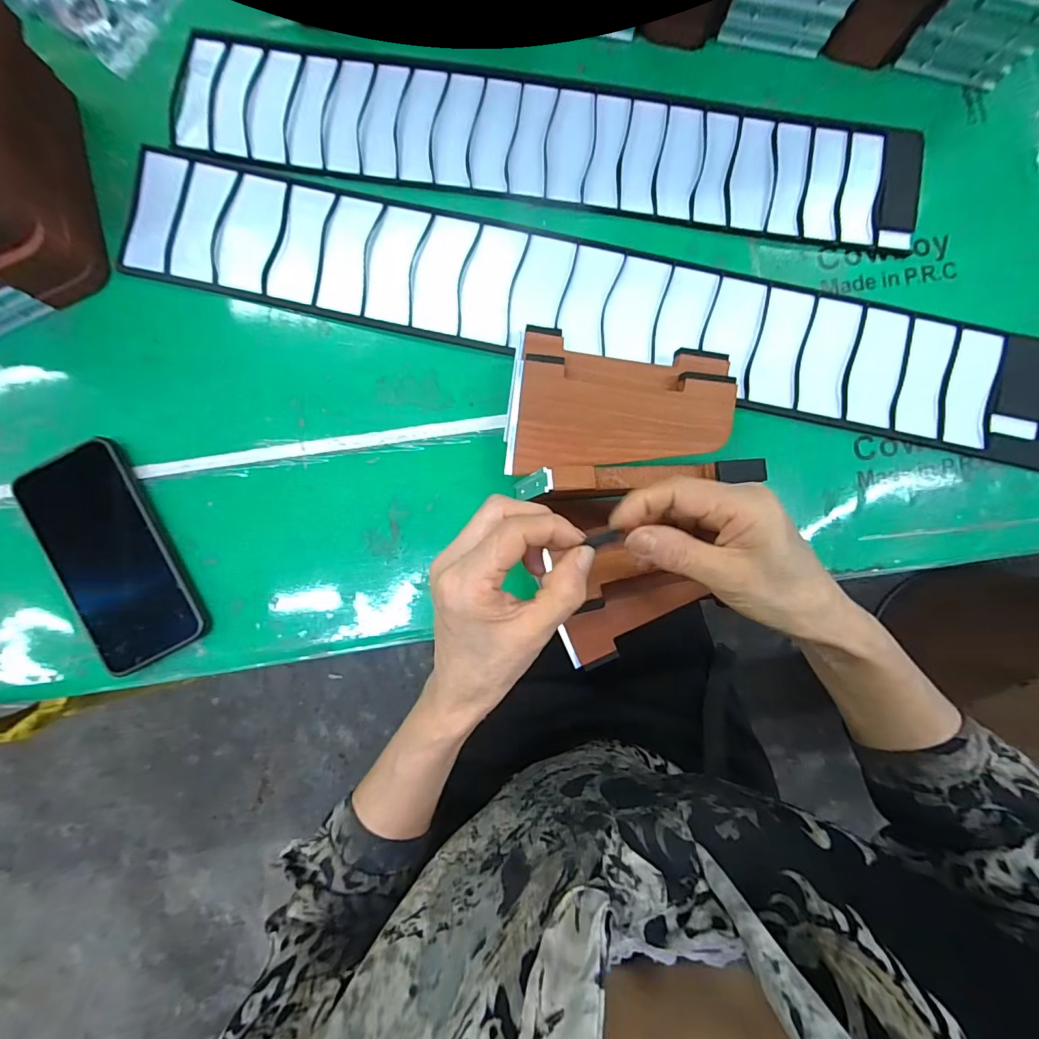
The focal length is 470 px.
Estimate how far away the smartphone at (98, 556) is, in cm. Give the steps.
Opposite edges: (58, 456), (164, 658)
Real size across the view ≈ 16.6 cm
Apparent size = √((164 − 58)² + (658 − 456)²) = 228 px
Depth = focal length × real size / apparent size = 470 × 16.6 / 228 = 34.2 cm
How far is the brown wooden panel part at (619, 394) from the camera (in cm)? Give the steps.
Opposite edges: (509, 402), (736, 402)
Real size across the view ≈ 16.4 cm
Apparent size = 736 − 509 = 227 px
Depth = focal length × real size / apparent size = 470 × 16.4 / 227 = 34.0 cm
